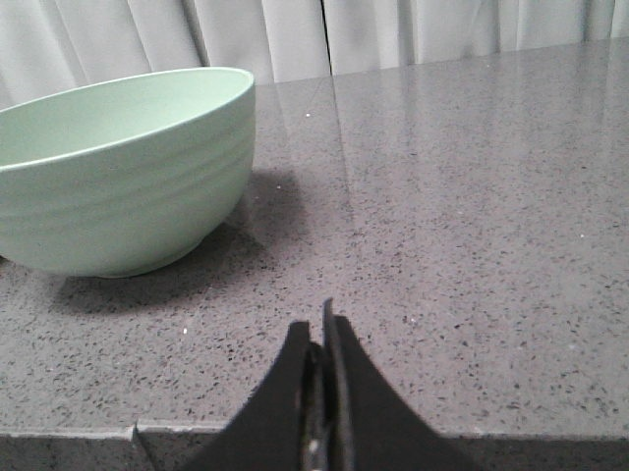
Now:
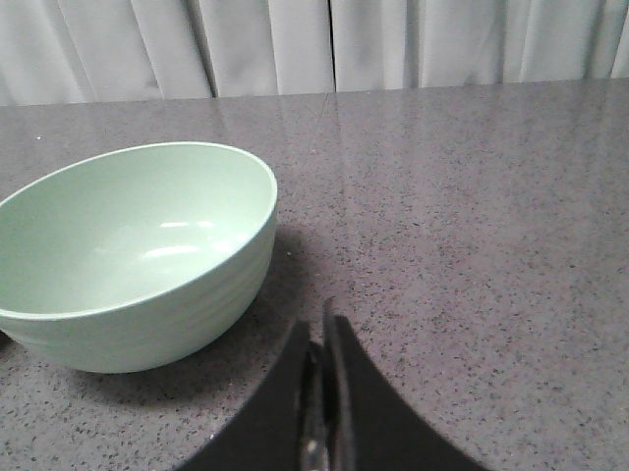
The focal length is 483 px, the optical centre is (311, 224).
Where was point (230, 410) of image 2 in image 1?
[208, 308]
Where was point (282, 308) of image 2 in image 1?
[270, 227]
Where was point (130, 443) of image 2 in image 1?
[94, 343]
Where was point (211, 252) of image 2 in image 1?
hidden
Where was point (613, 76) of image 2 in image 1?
[613, 36]
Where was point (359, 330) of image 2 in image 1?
[350, 236]
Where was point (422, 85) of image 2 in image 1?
[418, 62]
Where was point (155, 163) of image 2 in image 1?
[136, 95]
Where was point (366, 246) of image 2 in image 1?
[360, 175]
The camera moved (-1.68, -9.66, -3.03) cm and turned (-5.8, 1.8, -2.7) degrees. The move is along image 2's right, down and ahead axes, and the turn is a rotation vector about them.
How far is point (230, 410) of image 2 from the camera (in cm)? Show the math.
In image 1: (208, 308)
Lens distortion: small
With the camera's turn undone = (208, 308) rotated by (5.8, -1.8, 2.7) degrees = (191, 254)
Parallax in y = 254 - 410 = -156 px
Pixels from centre = 254 - 224 = 30 px
Depth = (focal length * move down - pixels from centre * move ahead) / parallax = (483 * (-9.66) - 30 * (-3.03)) / (-156) = (-4665.78 - (-90.9)) / (-156) = -4574.88 / (-156) = 29.3 cm
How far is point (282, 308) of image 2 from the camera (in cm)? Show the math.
In image 1: (270, 227)
Lens distortion: small
With the camera's turn undone = (270, 227) rotated by (5.8, -1.8, 2.7) degrees = (255, 176)
Parallax in y = 176 - 308 = -132 px
Pixels from centre = 176 - 224 = -48 px
Depth = (focal length * move down - pixels from centre * move ahead) / parallax = (483 * (-9.66) - (-48) * (-3.03)) / (-132) = (-4665.78 - 145.44) / (-132) = -4811.22 / (-132) = 36.4 cm
